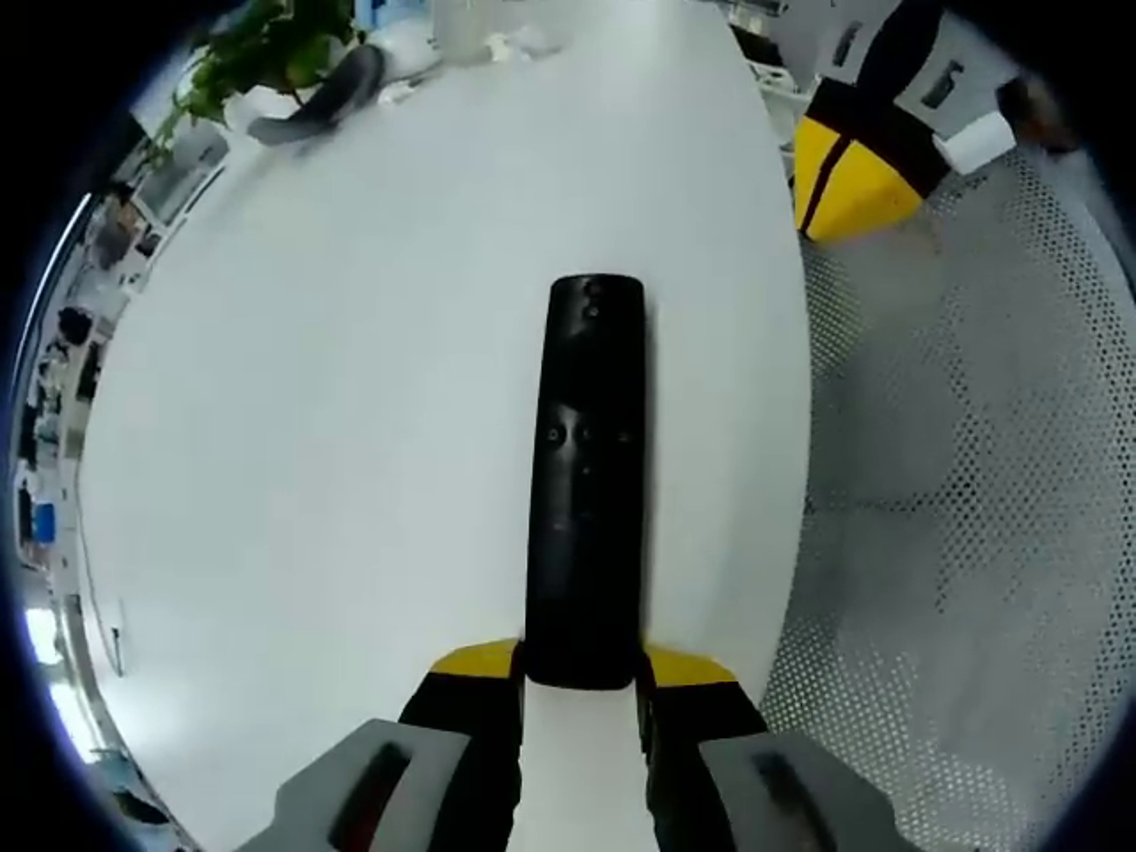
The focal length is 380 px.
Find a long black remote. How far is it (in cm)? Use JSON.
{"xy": [586, 515], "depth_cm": 10.8}
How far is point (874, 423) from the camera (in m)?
0.133
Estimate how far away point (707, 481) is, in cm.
13.2
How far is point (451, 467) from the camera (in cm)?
13.7
